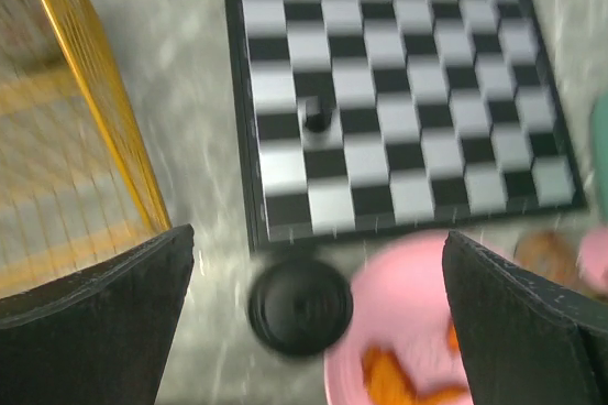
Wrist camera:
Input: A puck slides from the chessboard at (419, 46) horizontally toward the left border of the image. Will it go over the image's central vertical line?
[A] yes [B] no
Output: A
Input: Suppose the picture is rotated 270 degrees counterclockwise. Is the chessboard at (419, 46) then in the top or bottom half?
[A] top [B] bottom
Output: B
